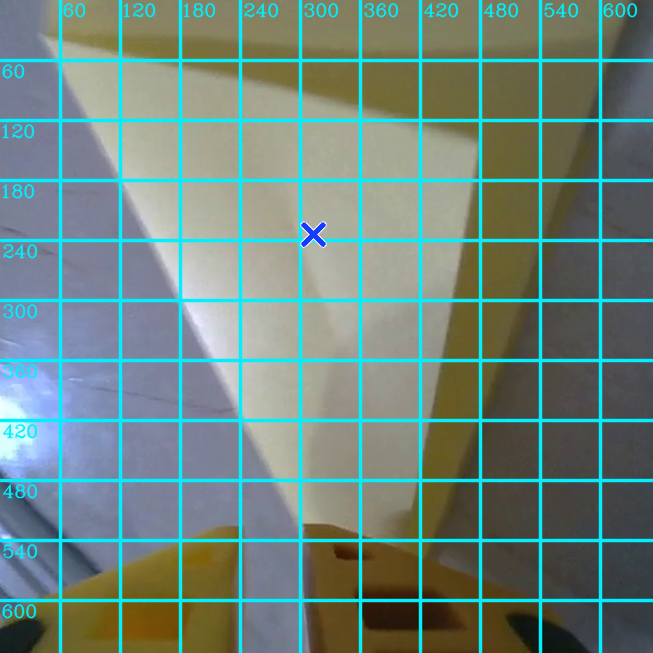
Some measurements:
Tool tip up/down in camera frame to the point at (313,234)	Up
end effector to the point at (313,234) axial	2 centimetres
